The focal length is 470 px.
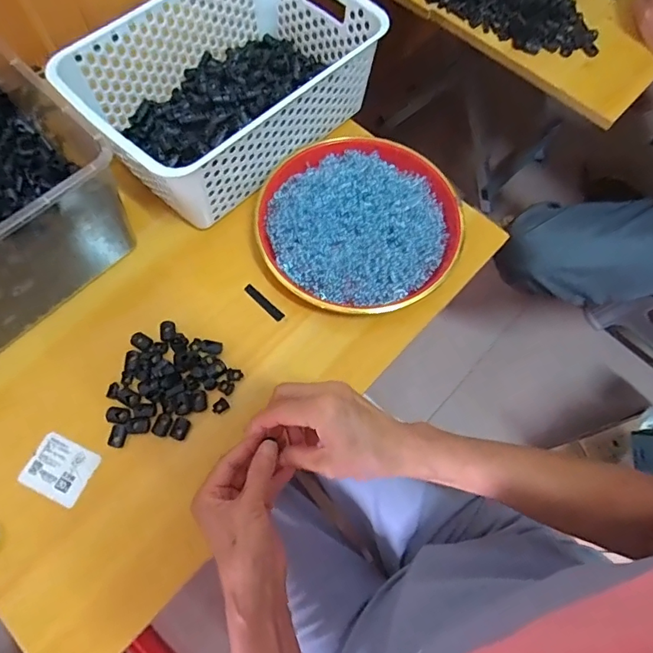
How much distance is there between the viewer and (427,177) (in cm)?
53.1

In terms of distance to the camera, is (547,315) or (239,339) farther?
(547,315)

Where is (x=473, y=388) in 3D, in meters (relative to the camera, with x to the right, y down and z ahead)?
(0.307, 0.129, 0.973)

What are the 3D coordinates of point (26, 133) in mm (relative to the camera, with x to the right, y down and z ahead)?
(-325, -209, 506)

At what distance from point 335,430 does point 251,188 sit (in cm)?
30.3

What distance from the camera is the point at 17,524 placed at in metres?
0.409

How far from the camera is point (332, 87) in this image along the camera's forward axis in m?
0.497

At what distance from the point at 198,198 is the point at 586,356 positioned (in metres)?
0.903

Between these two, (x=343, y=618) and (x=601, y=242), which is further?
(x=601, y=242)

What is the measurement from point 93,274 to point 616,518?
20.20 inches

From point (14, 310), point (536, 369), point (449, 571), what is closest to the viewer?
point (449, 571)

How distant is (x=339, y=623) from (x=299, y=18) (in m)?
0.684

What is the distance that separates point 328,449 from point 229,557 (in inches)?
4.09

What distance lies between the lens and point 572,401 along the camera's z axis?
3.294 feet

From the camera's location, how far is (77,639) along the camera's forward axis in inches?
14.97

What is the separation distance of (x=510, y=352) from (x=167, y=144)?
793 mm

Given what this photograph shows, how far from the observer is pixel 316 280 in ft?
1.584

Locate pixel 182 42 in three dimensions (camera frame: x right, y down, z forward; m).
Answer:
(-0.169, -0.334, 0.548)

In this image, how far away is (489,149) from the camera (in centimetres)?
104.9

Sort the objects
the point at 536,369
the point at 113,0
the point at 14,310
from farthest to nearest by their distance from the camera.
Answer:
the point at 536,369
the point at 113,0
the point at 14,310

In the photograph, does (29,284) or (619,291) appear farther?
(619,291)

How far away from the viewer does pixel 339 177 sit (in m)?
0.515

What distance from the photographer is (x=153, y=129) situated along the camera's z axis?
0.542 m
